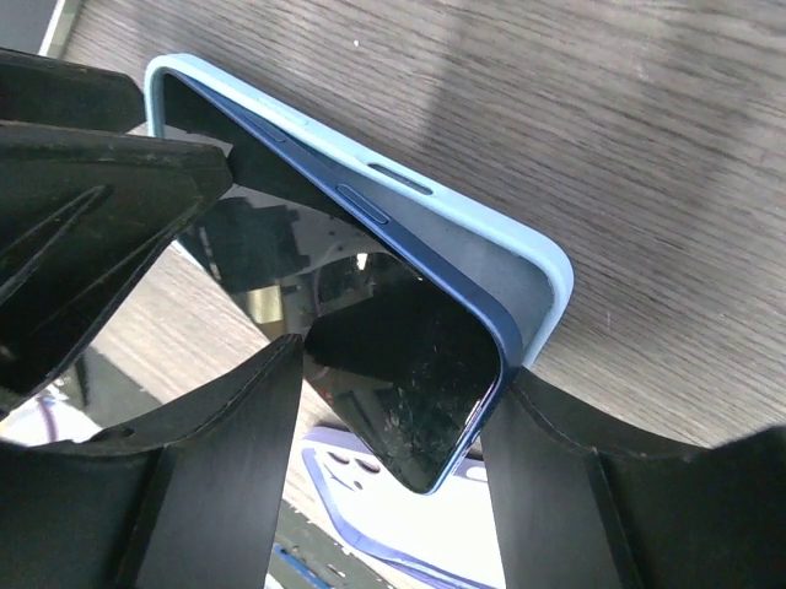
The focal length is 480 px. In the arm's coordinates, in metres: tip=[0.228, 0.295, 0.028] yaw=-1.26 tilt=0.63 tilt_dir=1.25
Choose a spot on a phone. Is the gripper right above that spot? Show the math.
Phone: at (413, 350)
Spot straight below the gripper: (385, 352)
Gap right in the picture ≈ 0.015 m
Gap up in the picture ≈ 0.014 m
Picture right, in the arm's axes = (cos(yaw), sin(yaw)) = (cos(-1.26), sin(-1.26)) = (0.306, -0.952)
Picture up, in the arm's axes = (-sin(yaw), cos(yaw)) = (0.952, 0.306)
Move = gap right · picture right + gap up · picture up = 0.015 · (0.306, -0.952) + 0.014 · (0.952, 0.306) = (0.018, -0.010) m
Target = tip + move = (0.228, 0.295) + (0.018, -0.010) = (0.246, 0.285) m
Distance to move = √(0.018² + (-0.010)²) = 0.021 m
Lined up (within 0.02 m)? 0.021 ≥ 0.02, so no
